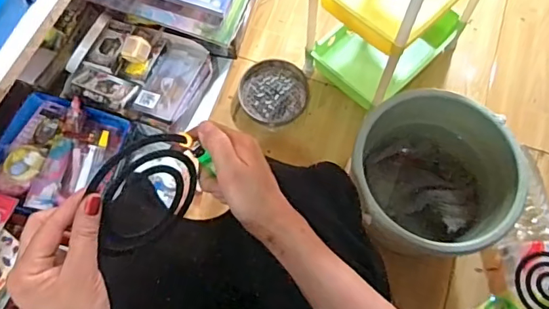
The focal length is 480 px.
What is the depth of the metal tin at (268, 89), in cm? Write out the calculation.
Edges: (237, 93), (308, 93)
Actual size ≈ 15.1 cm
Size in the image = 308 - 237 = 71 px
Depth = focal length * actual size / size in the image = 480 * 15.1 / 71 = 102.1 cm
